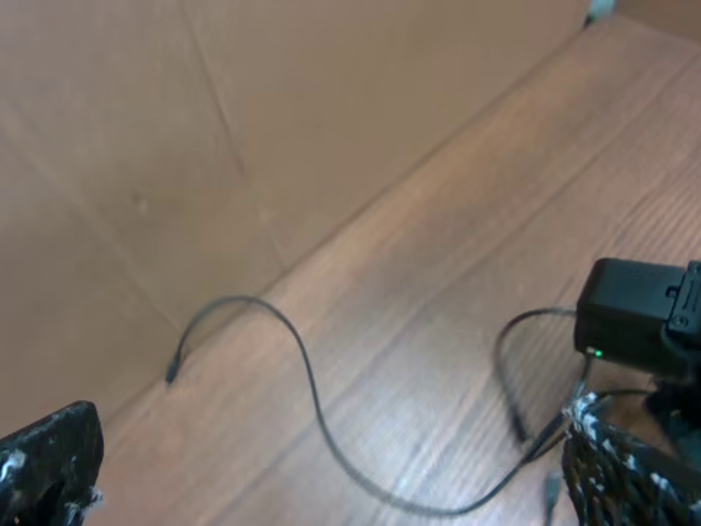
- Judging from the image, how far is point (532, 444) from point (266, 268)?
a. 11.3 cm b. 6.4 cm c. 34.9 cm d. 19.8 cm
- c
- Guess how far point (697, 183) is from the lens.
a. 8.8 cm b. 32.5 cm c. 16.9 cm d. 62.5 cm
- d
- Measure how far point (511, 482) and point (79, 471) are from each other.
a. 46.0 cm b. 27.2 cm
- a
